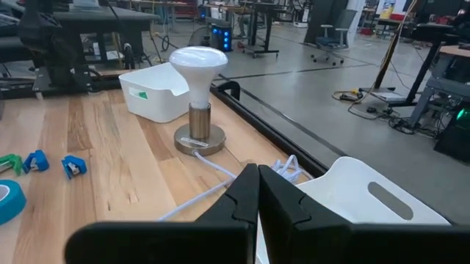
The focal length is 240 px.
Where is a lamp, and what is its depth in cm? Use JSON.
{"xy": [198, 61], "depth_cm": 36.2}
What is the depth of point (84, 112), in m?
0.537
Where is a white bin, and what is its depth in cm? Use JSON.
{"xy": [156, 90], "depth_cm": 47.6}
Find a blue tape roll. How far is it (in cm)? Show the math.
Location: (12, 195)
Endpoints: (13, 180), (13, 218)
Size in the image = 218 − 180 = 38 px
Actual size ≈ 4.9 cm
Depth = focal length × actual size ÷ size in the image = 240 × 4.9 ÷ 38 = 30.9 cm
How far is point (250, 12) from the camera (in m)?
4.403
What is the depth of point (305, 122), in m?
2.525
